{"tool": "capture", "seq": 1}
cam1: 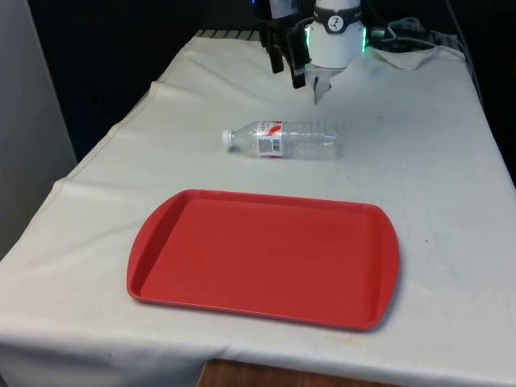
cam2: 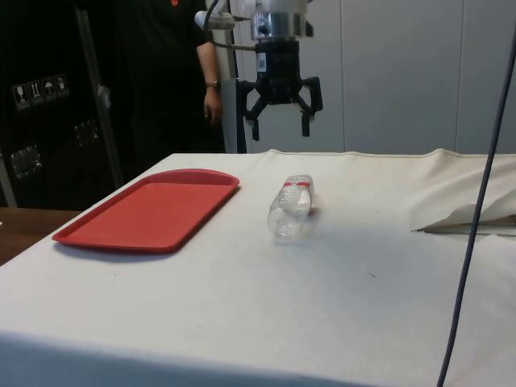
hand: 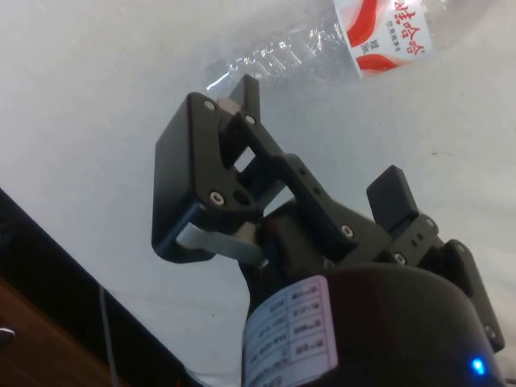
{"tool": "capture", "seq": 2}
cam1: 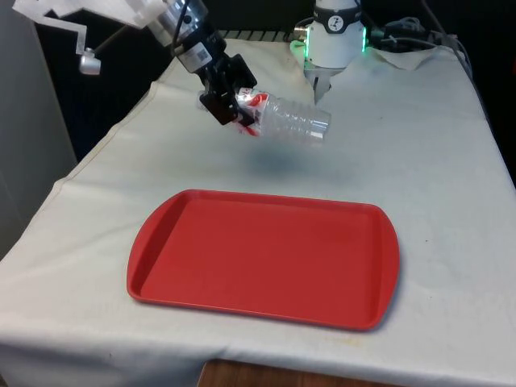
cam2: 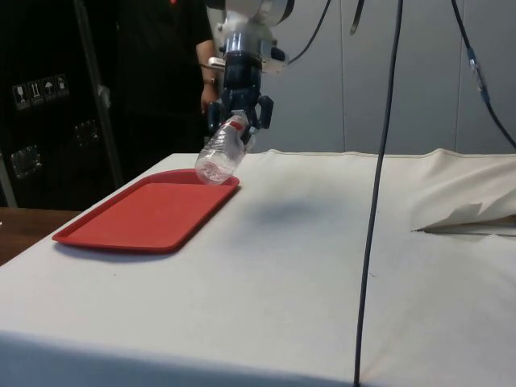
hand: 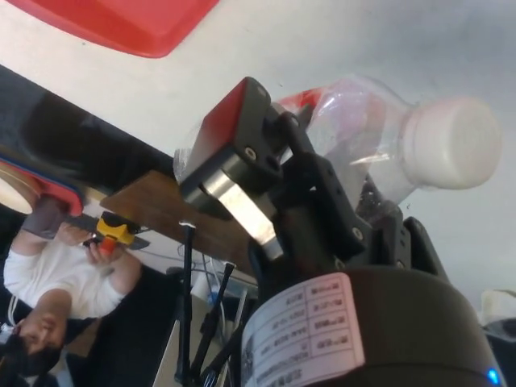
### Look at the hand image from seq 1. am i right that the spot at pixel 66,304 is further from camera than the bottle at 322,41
yes

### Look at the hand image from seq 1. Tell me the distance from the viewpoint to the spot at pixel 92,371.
Along the camera's viewing axis, the spot at pixel 92,371 is 933 millimetres out.

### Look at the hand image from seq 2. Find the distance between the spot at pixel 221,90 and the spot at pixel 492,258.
Between the spot at pixel 221,90 and the spot at pixel 492,258, the distance is 431 millimetres.

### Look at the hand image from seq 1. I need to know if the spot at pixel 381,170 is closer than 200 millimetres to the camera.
no

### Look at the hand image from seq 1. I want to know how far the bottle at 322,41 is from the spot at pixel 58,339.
Taking depth into account, the bottle at 322,41 and the spot at pixel 58,339 are 721 millimetres apart.

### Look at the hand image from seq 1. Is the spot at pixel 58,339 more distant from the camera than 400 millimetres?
yes

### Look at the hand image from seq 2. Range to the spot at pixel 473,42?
The spot at pixel 473,42 sits 340 millimetres from the camera.

